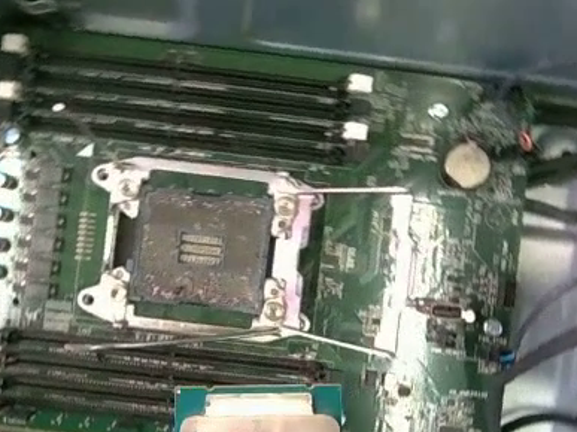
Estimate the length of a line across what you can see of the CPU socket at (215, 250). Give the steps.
Real span ≈ 8.4 cm
Edges: (106, 238), (299, 260)
Span in the image = √((299 - 106)² + (260 - 238)²) = 194 px
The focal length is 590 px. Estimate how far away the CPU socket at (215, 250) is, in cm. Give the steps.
Distance from the camera = focal length × real span / span in the image = 590 × 8.4 / 194 = 25.5 cm
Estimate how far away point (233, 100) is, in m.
0.260
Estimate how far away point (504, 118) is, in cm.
26.5
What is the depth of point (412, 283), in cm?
26.4
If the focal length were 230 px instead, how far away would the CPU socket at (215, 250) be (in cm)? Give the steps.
Distance from the camera = focal length × real span / span in the image = 230 × 8.4 / 194 = 10.0 cm
